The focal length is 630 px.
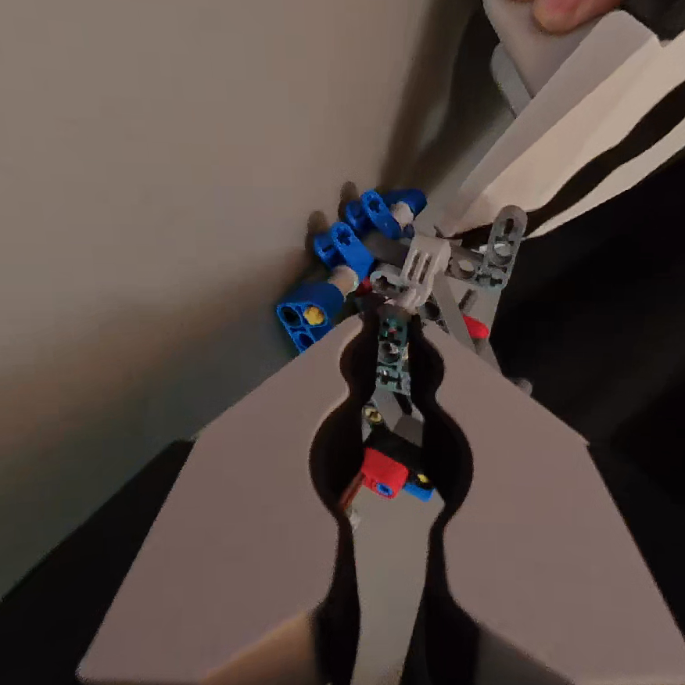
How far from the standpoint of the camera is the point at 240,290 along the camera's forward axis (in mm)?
146

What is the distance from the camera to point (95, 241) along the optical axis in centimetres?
11.2

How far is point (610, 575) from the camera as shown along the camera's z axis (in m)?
0.071

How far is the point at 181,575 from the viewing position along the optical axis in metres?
0.075

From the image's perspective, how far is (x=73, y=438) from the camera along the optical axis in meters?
0.116

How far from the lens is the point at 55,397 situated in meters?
0.112
